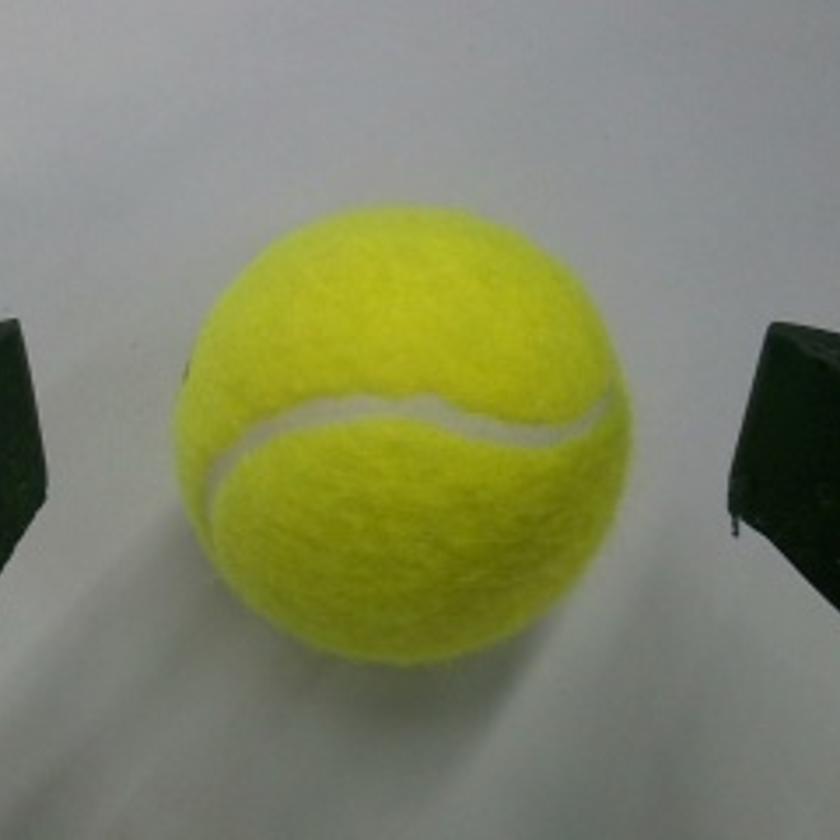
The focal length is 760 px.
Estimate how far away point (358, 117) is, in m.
0.192
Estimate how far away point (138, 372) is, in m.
0.152
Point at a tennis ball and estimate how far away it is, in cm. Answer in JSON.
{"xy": [404, 404], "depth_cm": 8.3}
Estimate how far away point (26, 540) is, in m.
0.135
